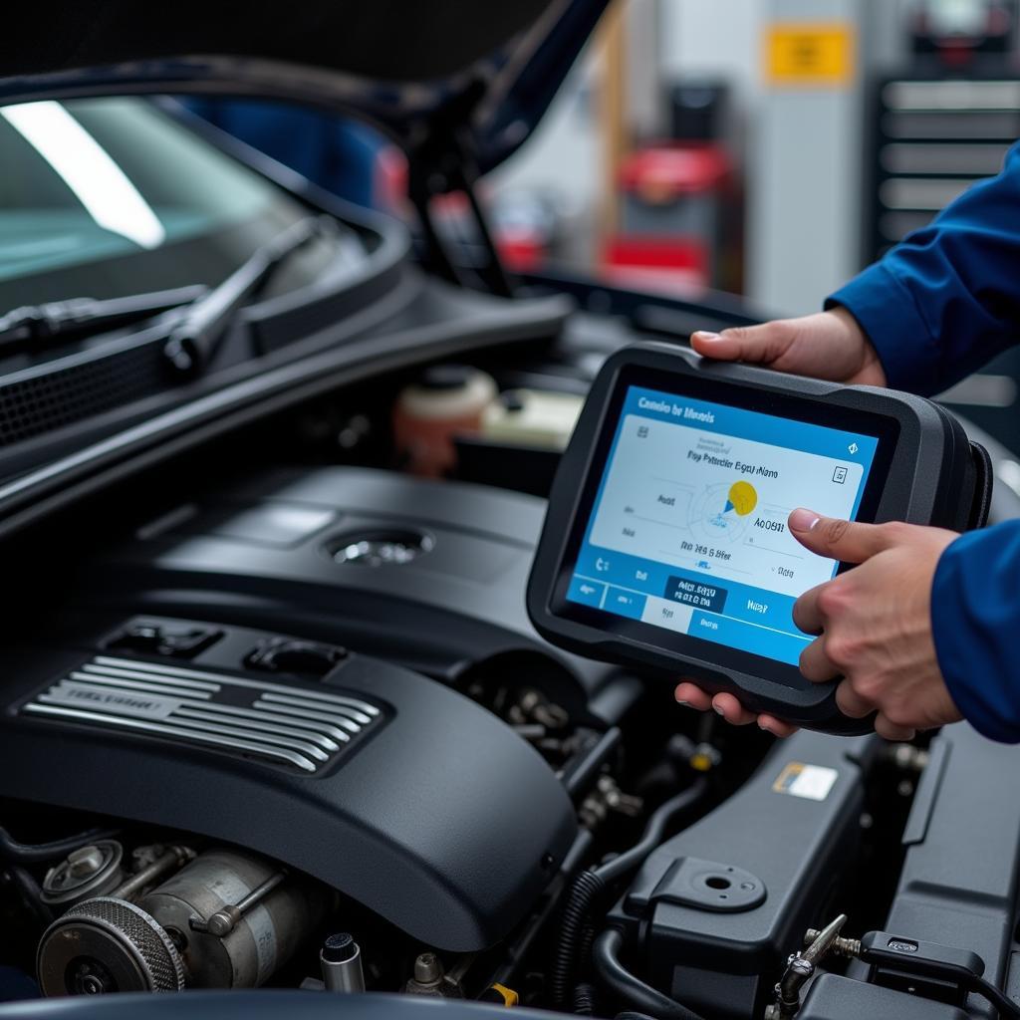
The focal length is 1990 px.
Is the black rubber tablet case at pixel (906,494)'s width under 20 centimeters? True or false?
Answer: False.
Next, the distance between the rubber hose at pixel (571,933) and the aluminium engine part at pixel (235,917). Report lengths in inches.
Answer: About 8.2 inches, straight-line.
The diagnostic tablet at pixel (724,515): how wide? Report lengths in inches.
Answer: Maybe 10.5 inches.
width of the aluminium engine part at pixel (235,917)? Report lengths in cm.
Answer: The aluminium engine part at pixel (235,917): about 10.7 centimeters.
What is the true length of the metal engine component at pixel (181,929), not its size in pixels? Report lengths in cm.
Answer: About 17.7 centimeters.
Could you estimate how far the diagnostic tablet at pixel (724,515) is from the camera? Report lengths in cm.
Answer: Its depth is about 128.7 centimeters.
